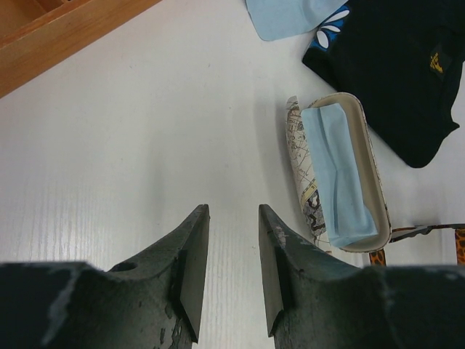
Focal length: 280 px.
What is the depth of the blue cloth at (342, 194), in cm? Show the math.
True span ≈ 13.7 cm
Endpoints: (319, 108), (355, 242)
Apparent span = √((355 - 319)² + (242 - 108)²) = 139 px
Depth = focal length · true span / apparent span = 280 · 13.7 / 139 = 27.6 cm
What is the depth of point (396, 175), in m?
0.345
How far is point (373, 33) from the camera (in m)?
0.331
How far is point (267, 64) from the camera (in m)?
0.301
